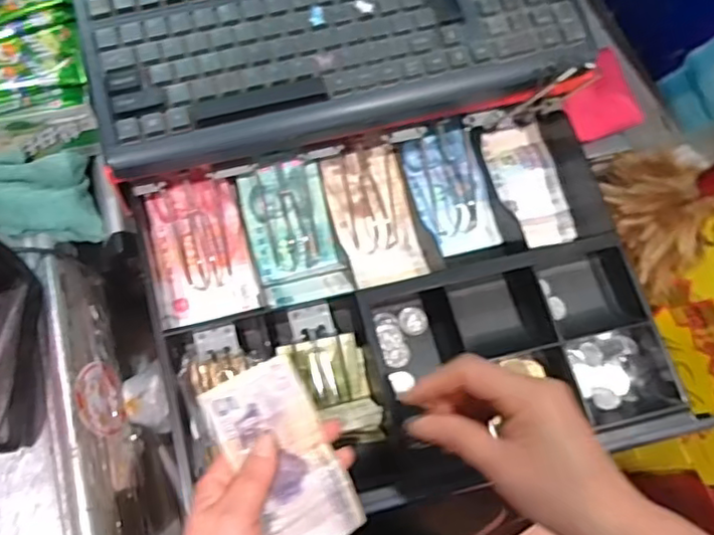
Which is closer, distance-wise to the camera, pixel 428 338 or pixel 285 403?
pixel 285 403

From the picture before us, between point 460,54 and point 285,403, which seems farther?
point 460,54

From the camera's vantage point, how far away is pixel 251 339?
1.671 ft

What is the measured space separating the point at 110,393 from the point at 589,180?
17.49 inches

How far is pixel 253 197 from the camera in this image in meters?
0.515

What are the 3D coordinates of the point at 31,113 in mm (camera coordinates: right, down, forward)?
(-269, -128, 477)

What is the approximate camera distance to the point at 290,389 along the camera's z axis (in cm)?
39.3

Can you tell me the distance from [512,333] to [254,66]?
0.290 meters

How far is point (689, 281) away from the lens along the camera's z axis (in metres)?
0.689

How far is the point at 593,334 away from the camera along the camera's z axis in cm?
53.1

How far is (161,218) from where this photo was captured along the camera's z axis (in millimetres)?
502

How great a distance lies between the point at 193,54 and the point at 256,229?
0.149 metres

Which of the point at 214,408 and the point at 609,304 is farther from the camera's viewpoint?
the point at 609,304

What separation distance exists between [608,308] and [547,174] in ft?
0.420

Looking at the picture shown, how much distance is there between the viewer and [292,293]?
0.510 m

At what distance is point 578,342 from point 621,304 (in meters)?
0.052

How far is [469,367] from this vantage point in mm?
364

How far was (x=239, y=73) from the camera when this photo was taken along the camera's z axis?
0.460 meters

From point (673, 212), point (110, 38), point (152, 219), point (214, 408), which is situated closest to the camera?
point (214, 408)

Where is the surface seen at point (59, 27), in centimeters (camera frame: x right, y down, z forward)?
(-26.3, -21.3, 51.5)

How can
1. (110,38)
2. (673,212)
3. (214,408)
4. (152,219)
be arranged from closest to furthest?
(214,408) < (110,38) < (152,219) < (673,212)

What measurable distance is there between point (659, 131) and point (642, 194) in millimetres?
97

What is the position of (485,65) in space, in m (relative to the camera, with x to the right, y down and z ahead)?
(0.096, -0.157, 0.506)
